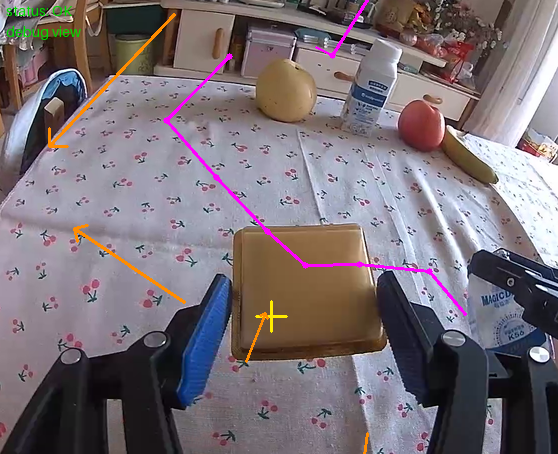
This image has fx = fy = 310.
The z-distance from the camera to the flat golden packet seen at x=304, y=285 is 121 millimetres.
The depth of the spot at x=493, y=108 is 1391 millimetres.
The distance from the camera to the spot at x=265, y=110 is 370 millimetres.
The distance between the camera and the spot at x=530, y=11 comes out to 934 millimetres.
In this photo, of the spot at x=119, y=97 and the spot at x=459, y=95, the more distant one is the spot at x=459, y=95.
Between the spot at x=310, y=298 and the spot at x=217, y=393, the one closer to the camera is the spot at x=310, y=298.
